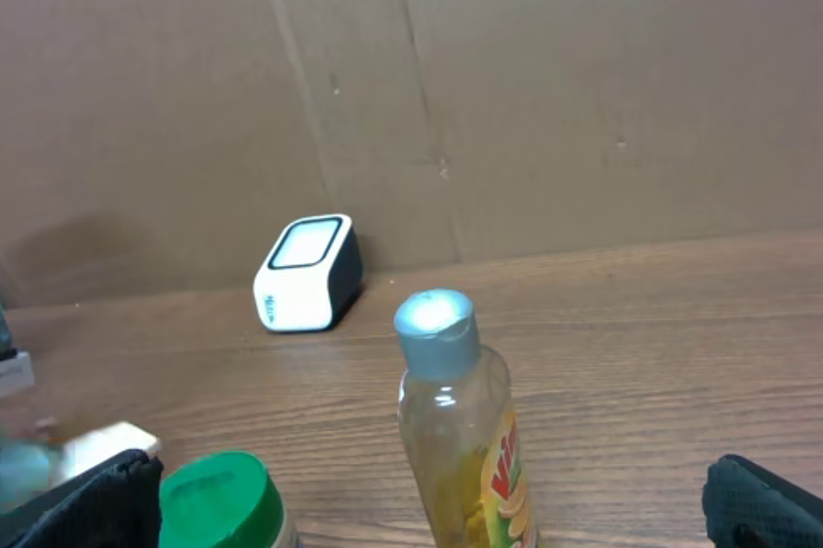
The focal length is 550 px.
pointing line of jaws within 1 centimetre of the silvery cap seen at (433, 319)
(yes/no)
No.
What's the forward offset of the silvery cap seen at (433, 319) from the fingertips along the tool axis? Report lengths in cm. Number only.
10.7
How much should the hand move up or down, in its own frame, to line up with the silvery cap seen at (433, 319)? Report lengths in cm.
2.6 down
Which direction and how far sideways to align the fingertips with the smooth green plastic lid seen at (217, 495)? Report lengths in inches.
4.3 to the left
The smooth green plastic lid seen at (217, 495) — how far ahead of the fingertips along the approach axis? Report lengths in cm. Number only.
12.0
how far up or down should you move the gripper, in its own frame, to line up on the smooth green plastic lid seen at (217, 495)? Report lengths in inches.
5.1 down
